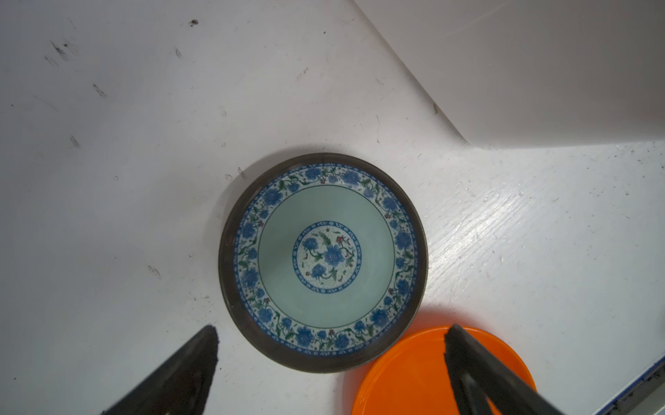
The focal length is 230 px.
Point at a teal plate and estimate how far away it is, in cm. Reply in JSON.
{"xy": [324, 248], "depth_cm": 18.2}
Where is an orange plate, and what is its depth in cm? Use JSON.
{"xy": [405, 385], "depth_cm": 19.2}
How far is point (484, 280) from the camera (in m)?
0.193
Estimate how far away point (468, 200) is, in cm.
18.8
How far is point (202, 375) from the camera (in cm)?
8.3
